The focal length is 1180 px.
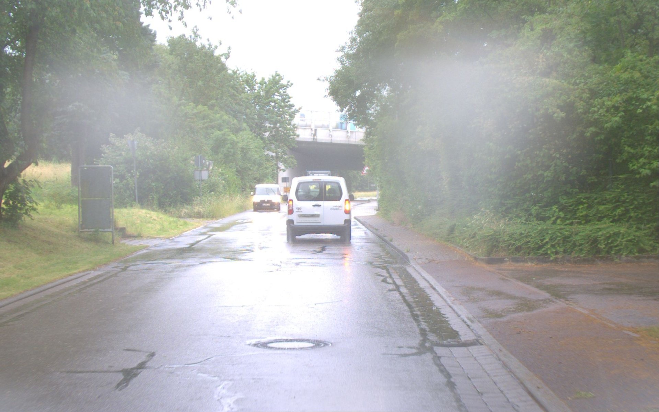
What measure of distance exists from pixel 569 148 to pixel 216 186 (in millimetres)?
43063

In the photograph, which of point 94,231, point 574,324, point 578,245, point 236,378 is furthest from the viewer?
point 94,231

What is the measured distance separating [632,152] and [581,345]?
11.7m

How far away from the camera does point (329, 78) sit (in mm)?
42117

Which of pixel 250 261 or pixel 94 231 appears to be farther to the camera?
pixel 94 231

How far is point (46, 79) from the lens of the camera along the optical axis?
1112 inches

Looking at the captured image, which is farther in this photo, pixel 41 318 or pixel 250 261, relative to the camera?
pixel 250 261

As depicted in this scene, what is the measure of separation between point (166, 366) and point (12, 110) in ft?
60.9

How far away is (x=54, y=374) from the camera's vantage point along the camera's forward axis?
9.54m

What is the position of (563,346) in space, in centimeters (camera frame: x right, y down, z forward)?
(222, 135, 1105)

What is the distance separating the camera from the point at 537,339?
11370 millimetres

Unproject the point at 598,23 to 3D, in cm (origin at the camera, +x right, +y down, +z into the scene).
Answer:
(574, -376, 2492)

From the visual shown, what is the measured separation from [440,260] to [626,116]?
443cm

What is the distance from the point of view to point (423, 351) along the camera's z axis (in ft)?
35.5

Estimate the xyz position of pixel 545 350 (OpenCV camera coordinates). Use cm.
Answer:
(198, 134, 1067)

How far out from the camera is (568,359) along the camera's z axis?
9.95 meters

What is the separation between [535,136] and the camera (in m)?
22.7

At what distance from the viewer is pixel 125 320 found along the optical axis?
1317 centimetres

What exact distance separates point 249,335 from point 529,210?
39.5 ft

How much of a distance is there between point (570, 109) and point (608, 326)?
34.4 feet

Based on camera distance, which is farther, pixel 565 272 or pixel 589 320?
pixel 565 272

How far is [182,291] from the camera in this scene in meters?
16.7

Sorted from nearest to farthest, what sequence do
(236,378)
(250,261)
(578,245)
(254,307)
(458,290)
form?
(236,378)
(254,307)
(458,290)
(578,245)
(250,261)
